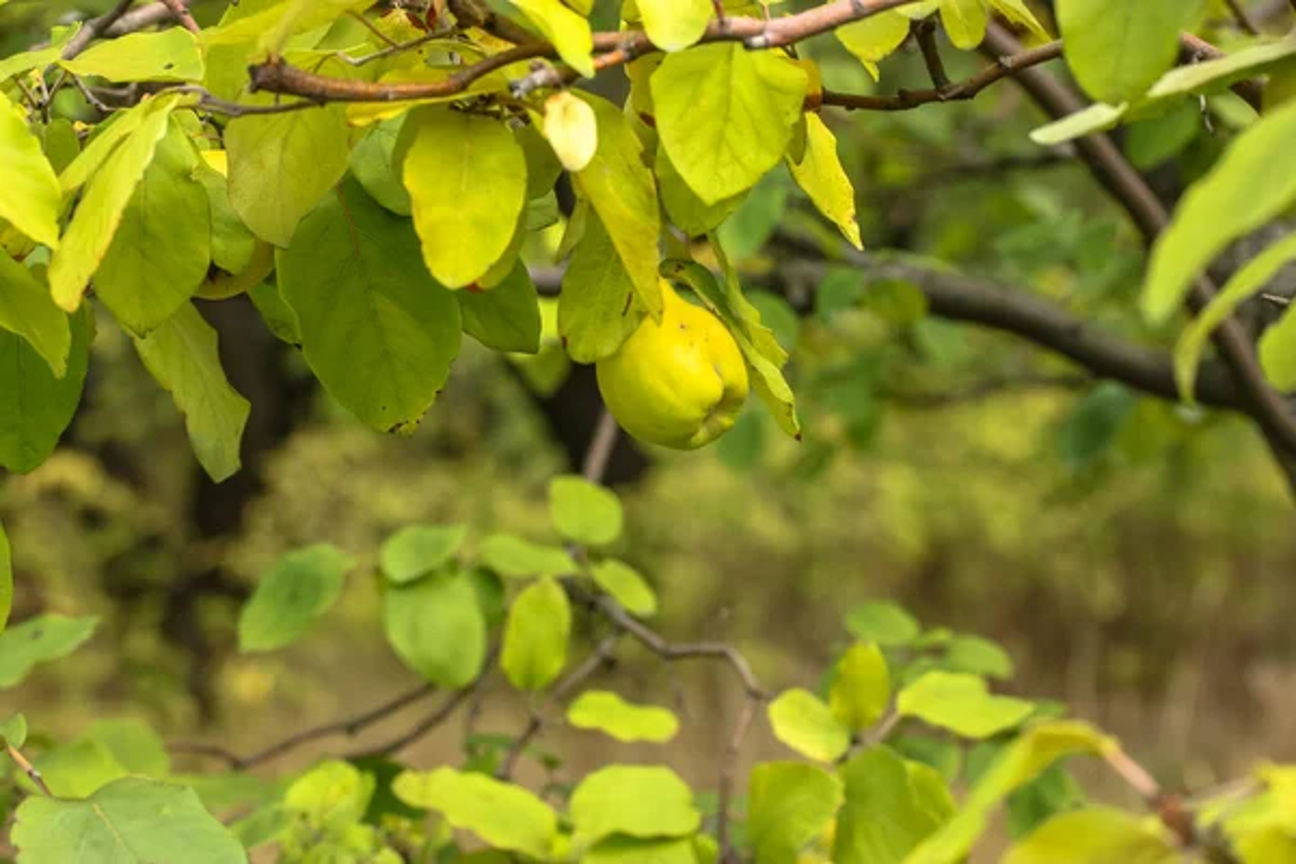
For the green leaf at (370, 309), the width is 0.063 m.
The overall length of the green leaf at (370, 309) works out to 0.106 m.
Side to side, the width of the quince fruit at (677, 376) is about 0.062 m.
Based on the photo, the length of the yellow-green leaf at (625, 199) is estimated at 0.089 m.
